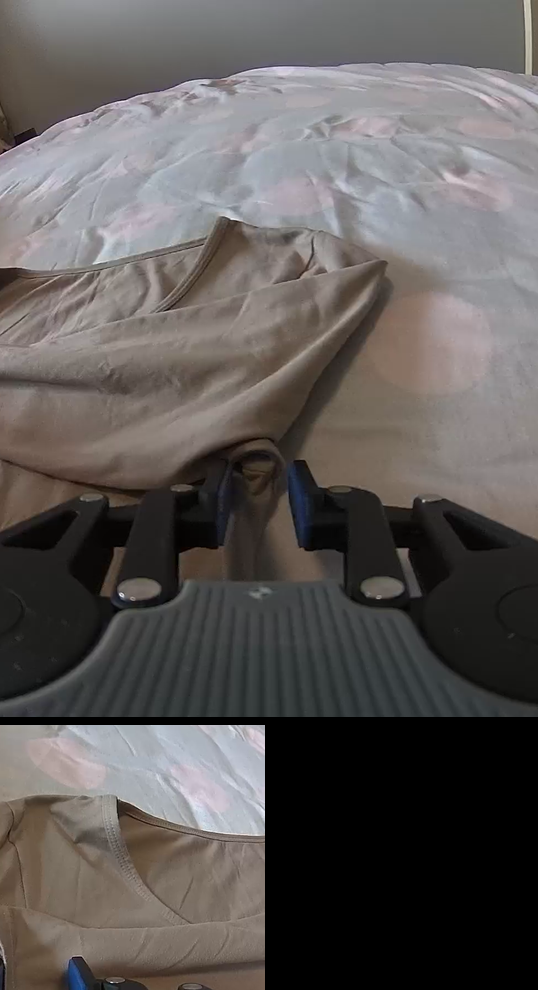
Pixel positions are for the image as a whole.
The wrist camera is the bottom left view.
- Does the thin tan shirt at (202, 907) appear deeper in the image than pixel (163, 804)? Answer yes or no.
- No.
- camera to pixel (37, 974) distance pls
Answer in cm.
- I'd say 15.6 centimetres.
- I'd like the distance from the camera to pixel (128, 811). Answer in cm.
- The camera is 27.4 centimetres from pixel (128, 811).
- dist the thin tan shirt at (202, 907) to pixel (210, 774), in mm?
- About 196 millimetres apart.
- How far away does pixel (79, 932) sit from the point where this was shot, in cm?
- Somewhere near 17.9 centimetres.
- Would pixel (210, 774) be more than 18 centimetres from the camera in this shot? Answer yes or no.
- Yes.
